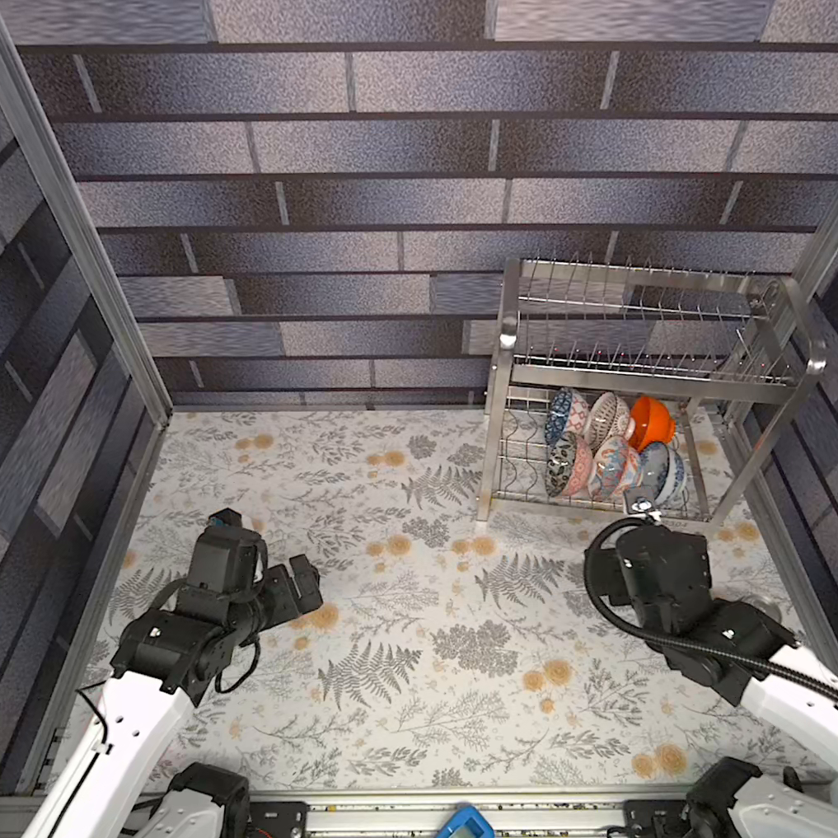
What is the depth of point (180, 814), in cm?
61.2
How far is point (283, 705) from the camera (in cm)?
86.4
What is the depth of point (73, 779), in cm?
44.2
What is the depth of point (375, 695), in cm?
87.2
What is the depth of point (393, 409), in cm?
123.9
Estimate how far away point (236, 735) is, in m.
0.838
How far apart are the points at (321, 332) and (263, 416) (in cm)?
22.3
